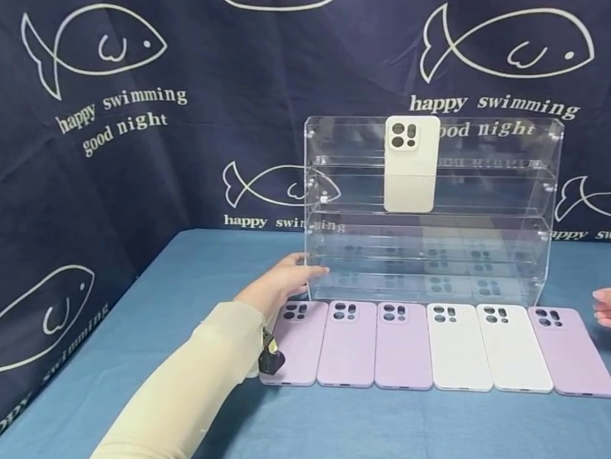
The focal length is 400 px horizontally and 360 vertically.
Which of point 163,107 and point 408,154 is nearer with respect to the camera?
point 408,154

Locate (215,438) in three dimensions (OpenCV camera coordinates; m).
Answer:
(-0.103, 0.269, 0.477)

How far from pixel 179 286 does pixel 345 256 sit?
298mm

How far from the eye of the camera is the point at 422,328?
0.563m

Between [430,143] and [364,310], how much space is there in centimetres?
29.5

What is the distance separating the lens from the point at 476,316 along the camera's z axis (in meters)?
0.570

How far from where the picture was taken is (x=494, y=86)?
0.573 metres

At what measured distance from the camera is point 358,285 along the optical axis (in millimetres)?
653

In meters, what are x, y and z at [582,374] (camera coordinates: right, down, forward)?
(0.357, 0.208, 0.467)

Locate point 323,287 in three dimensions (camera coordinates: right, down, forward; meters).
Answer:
(0.031, 0.108, 0.663)

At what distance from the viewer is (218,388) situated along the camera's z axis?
41.4 cm

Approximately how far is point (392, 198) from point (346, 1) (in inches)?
11.97

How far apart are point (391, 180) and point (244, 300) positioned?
0.911 feet

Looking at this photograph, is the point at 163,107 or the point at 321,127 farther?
the point at 321,127

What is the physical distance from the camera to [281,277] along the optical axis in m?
0.540

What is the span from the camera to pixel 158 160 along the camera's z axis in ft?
2.604

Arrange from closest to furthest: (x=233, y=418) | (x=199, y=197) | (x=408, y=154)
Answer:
(x=233, y=418)
(x=408, y=154)
(x=199, y=197)

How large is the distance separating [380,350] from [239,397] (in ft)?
0.638

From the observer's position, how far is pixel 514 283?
2.018 feet

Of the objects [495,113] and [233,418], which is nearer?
[233,418]

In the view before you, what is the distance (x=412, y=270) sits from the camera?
0.673 m

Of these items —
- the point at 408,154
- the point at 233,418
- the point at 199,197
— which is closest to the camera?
the point at 233,418

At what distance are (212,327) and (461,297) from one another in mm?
382
